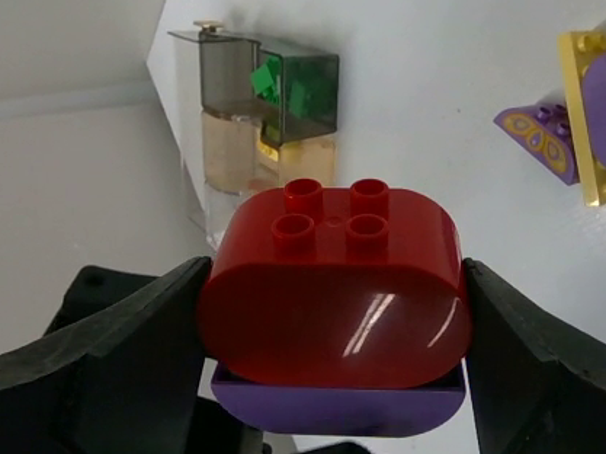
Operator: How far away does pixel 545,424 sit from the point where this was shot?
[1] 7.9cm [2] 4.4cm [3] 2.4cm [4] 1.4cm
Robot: [1]
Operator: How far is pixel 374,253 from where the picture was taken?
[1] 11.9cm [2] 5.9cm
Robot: [1]
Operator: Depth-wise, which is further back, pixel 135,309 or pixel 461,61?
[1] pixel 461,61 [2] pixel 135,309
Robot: [1]
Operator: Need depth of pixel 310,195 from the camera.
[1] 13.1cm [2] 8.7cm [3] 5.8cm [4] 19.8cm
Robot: [1]
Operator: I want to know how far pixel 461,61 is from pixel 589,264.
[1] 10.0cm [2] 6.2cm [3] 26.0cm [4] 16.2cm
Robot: [4]
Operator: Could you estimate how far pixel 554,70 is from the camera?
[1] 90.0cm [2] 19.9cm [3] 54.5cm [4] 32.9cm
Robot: [4]
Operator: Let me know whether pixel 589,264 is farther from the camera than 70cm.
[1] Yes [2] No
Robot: [2]
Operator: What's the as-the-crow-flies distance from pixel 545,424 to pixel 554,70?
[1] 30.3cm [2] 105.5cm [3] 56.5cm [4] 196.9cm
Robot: [1]
